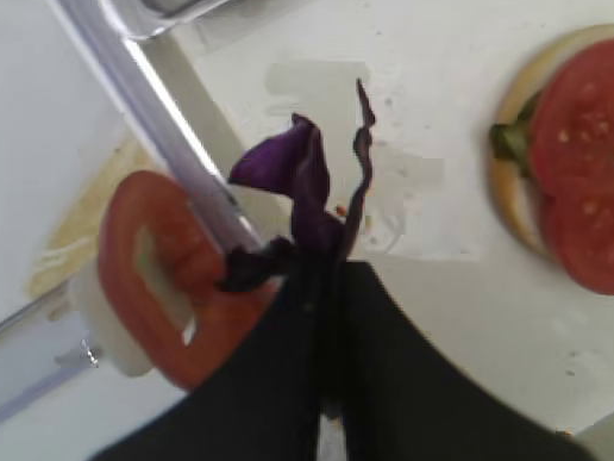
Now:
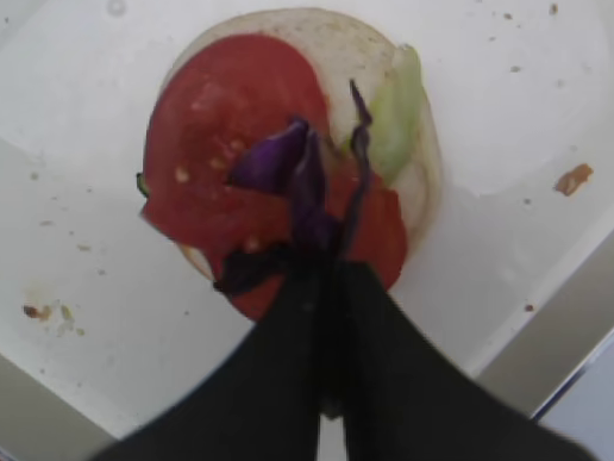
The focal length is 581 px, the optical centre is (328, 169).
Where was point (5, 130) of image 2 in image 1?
[381, 56]
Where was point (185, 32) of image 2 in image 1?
[555, 22]
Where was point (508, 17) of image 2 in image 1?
out of view
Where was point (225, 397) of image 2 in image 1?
on the gripper
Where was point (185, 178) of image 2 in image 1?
[565, 139]
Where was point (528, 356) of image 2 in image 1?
out of view
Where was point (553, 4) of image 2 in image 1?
out of view
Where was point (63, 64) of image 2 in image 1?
[449, 18]
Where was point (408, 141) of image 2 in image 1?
out of view
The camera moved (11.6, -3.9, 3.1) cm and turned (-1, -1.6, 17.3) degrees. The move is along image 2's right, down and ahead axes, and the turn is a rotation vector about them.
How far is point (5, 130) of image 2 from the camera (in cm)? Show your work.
In image 1: (381, 56)
Lens distortion: small
With the camera's turn undone = (381, 56) rotated by (1, 1.6, -17.3) degrees = (360, 32)
Disparity in x = 360 − 5 = 355 px
Pixels from centre = 360 − 328 = 32 px
Depth = (focal length × move right − pixels from centre × move ahead) / disparity = (581 × 11.6 − 32 × 3.1) / 355 = (6739.6 − 99.2) / 355 = 6640.4 / 355 = 18.7 cm
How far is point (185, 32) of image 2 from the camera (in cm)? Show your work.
In image 1: (555, 22)
Lens distortion: small
With the camera's turn undone = (555, 22) rotated by (1, 1.6, -17.3) degrees = (518, -55)
Disparity in x = 518 − 185 = 333 px
Pixels from centre = 518 − 328 = 190 px
Depth = (focal length × move right − pixels from centre × move ahead) / disparity = (581 × 11.6 − 190 × 3.1) / 333 = (6739.6 − 589) / 333 = 6150.6 / 333 = 18.5 cm
